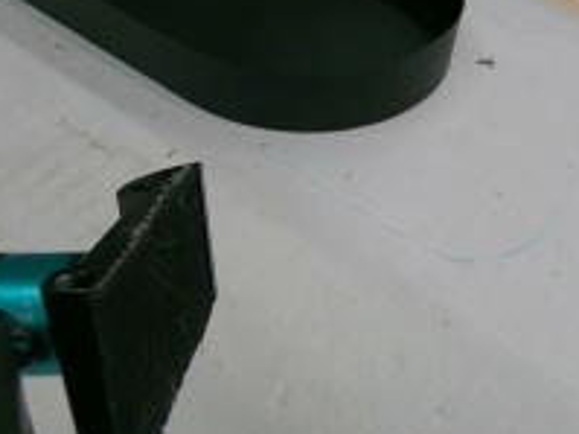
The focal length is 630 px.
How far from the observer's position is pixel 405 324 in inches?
8.06

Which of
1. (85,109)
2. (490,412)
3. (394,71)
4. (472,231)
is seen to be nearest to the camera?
(490,412)

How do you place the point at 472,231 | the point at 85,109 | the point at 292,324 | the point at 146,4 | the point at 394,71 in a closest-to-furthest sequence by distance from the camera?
the point at 292,324 → the point at 472,231 → the point at 394,71 → the point at 85,109 → the point at 146,4

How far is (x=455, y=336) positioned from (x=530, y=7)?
23.0 centimetres

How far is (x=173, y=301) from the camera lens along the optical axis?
9.8 cm

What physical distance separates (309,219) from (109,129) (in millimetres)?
95

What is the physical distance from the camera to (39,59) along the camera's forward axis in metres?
0.304

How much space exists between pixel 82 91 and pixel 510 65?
0.201m

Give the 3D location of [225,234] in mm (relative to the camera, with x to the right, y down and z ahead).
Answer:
(-22, 6, 232)

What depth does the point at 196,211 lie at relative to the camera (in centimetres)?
11.2

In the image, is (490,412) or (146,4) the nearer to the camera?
(490,412)

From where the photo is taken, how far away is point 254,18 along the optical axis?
33.1 centimetres

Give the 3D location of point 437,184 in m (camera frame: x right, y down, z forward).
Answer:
(0.060, -0.013, 0.249)

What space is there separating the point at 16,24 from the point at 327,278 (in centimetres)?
21.0

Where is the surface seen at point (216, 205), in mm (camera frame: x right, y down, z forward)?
(-26, -4, 242)

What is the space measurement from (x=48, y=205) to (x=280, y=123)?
0.310 ft

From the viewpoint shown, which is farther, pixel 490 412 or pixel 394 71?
pixel 394 71

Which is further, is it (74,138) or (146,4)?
(146,4)

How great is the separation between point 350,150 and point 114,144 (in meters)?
0.095

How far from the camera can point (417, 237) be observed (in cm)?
23.1

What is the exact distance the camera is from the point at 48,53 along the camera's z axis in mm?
307

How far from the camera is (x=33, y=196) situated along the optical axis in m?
0.245

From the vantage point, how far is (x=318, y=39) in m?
0.318
